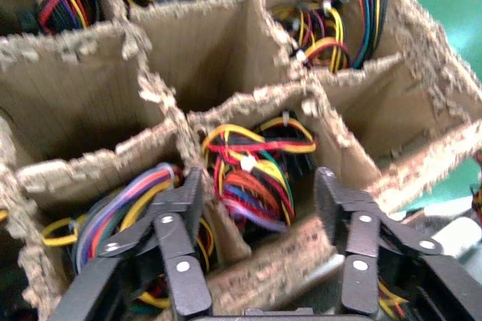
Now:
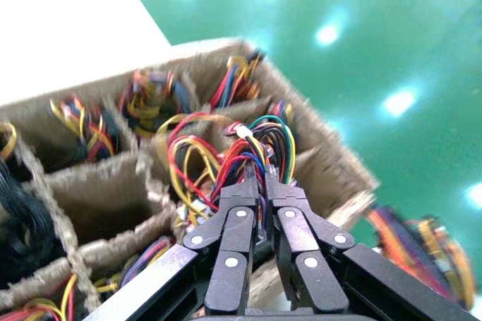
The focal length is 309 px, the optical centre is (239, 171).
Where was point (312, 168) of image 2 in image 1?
[389, 84]
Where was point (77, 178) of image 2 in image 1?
[21, 55]
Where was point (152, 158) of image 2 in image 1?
[151, 39]
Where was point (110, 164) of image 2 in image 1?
[78, 40]
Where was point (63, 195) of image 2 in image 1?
[1, 82]
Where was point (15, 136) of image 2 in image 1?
out of view
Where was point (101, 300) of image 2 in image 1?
[50, 257]
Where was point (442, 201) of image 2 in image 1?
hidden
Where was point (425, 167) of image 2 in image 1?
hidden
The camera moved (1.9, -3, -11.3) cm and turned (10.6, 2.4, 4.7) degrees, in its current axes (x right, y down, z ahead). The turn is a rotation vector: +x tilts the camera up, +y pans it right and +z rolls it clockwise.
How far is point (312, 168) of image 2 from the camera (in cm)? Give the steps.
Match in image 1: (389, 84)
Lens distortion: small
Without the rotation = (389, 84) rotated by (-10.6, -2.4, -4.7) degrees = (363, 134)
Shift in x = 363 - 312 = 51 px
Pixels from centre = 363 - 239 = 124 px
Depth = (focal length * move right - pixels from centre * move ahead) / shift = (309 * 1.9 - 124 * (-11.3)) / 51 = (587.1 - (-1401.2)) / 51 = 1988.3 / 51 = 39.0 cm
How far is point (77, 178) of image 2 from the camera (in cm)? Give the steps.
Match in image 1: (21, 55)
Lens distortion: small
Without the rotation = (21, 55) rotated by (-10.6, -2.4, -4.7) degrees = (5, 132)
Shift in x = 5 - 77 = -72 px
Pixels from centre = 5 - 239 = -234 px
Depth = (focal length * move right - pixels from centre * move ahead) / shift = (309 * 1.9 - (-234) * (-11.3)) / (-72) = (587.1 - 2644.2) / (-72) = -2057.1 / (-72) = 28.6 cm
